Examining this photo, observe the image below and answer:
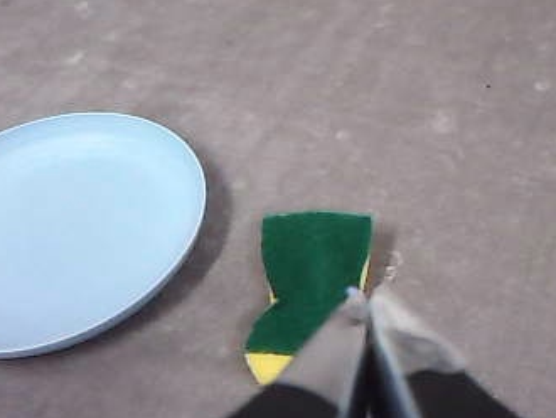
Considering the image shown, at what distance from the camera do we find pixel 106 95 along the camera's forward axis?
0.620 meters

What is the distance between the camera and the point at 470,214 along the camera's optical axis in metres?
0.487

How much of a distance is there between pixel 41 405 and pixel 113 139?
0.196 m

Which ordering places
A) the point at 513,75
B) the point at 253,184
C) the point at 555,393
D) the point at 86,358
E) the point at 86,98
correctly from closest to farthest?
1. the point at 555,393
2. the point at 86,358
3. the point at 253,184
4. the point at 513,75
5. the point at 86,98

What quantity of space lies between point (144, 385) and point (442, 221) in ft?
0.673

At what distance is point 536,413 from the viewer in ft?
1.287

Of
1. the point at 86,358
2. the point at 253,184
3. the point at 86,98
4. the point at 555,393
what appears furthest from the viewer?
the point at 86,98

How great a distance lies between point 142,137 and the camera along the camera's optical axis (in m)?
0.549

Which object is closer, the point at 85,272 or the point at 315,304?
the point at 315,304

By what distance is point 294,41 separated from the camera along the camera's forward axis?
638 millimetres

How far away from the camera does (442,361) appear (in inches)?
4.05

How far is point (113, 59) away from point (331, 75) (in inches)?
7.31

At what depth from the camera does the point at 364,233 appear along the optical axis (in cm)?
44.6

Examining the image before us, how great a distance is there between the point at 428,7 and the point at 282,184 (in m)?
0.236

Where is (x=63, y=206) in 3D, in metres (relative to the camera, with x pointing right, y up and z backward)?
(-0.142, 0.002, -0.532)

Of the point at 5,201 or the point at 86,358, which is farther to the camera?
the point at 5,201

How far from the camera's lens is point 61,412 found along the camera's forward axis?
0.437m

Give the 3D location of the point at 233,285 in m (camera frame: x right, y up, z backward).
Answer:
(-0.027, -0.047, -0.477)

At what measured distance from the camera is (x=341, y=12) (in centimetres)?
65.8

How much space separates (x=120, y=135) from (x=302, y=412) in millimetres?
487

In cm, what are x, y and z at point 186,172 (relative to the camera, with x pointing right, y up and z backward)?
(-6.1, 2.4, -51.7)

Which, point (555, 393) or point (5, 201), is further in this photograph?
point (5, 201)

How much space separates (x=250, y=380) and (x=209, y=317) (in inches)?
1.97
